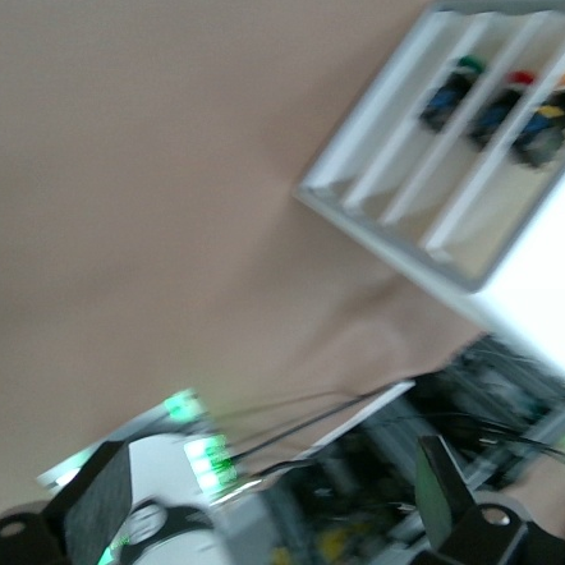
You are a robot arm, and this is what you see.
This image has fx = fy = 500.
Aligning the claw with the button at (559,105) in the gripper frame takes 0.217 m to the right and 0.171 m up.
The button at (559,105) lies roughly 0.376 m from the fingertips.
